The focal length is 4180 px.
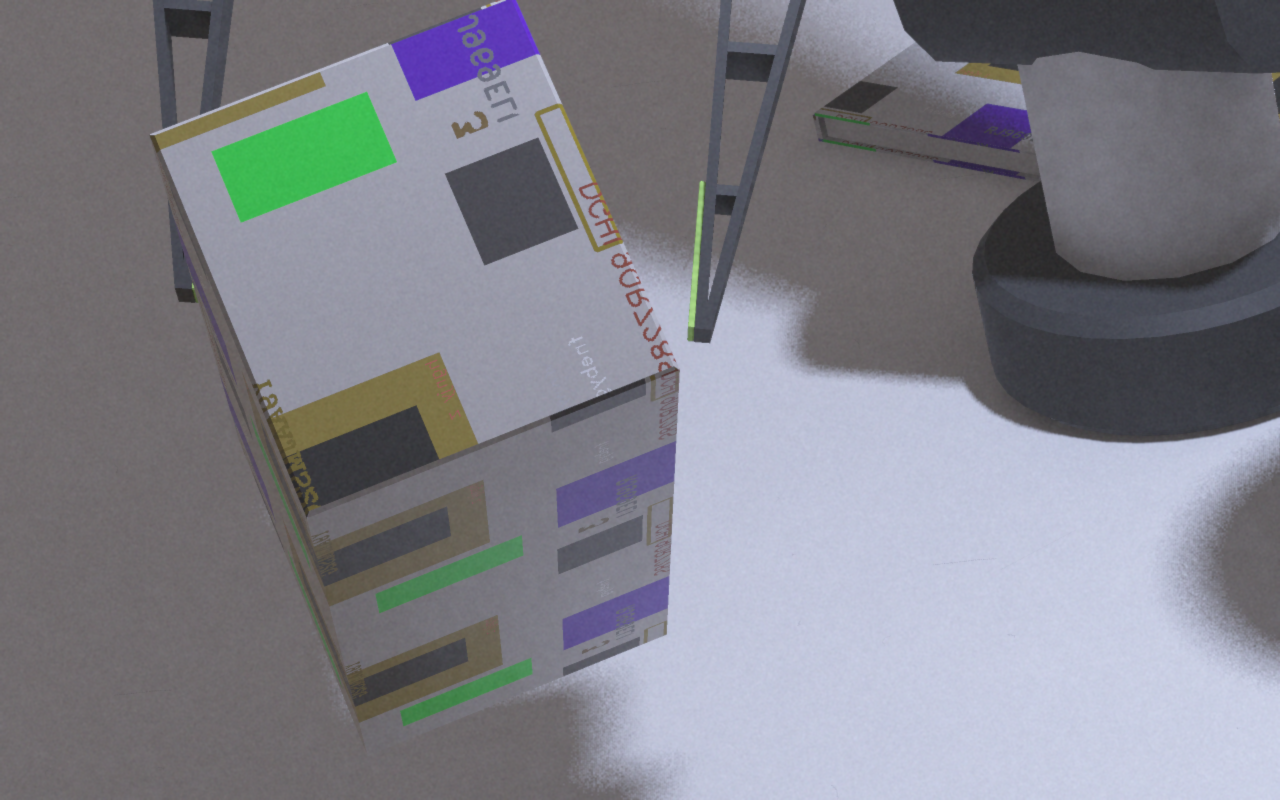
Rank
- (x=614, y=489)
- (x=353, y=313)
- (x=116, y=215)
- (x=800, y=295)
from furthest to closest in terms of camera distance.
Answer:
(x=116, y=215)
(x=800, y=295)
(x=614, y=489)
(x=353, y=313)

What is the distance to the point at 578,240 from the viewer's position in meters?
0.725

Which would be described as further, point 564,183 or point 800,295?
point 800,295

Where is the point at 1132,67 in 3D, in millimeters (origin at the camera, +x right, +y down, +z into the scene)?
(122, -82, 1033)

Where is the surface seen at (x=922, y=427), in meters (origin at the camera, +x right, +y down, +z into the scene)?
(0.074, 0.007, 1.095)

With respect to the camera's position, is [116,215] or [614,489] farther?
[116,215]

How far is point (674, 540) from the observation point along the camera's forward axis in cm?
107.4

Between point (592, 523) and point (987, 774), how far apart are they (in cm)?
19.5

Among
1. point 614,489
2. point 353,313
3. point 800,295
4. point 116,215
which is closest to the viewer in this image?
point 353,313

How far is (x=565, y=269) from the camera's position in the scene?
0.724m

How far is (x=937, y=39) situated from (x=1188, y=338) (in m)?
0.098

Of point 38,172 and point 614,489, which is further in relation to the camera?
point 38,172

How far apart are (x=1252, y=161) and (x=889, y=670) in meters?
0.167

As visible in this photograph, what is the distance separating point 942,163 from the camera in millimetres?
1227

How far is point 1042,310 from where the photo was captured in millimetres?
1062

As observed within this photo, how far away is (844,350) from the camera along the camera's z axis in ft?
3.746

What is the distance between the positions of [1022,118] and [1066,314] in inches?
6.81

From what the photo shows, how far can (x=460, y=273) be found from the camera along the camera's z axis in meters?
0.723

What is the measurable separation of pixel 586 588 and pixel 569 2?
59.2 centimetres

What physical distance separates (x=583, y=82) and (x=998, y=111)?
0.167m

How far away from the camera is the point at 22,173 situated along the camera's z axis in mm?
1379

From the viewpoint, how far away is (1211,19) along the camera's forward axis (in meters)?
1.001

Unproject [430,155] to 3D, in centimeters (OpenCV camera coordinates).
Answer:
(-3.7, -4.3, 73.0)
